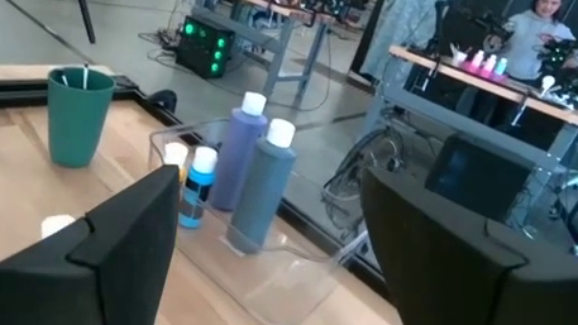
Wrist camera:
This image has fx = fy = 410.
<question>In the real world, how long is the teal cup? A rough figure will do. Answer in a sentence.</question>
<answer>It's 137 mm long.</answer>
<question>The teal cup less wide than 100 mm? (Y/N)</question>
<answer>Y</answer>
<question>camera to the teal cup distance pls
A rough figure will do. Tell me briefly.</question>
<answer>Depth: 519 mm.</answer>
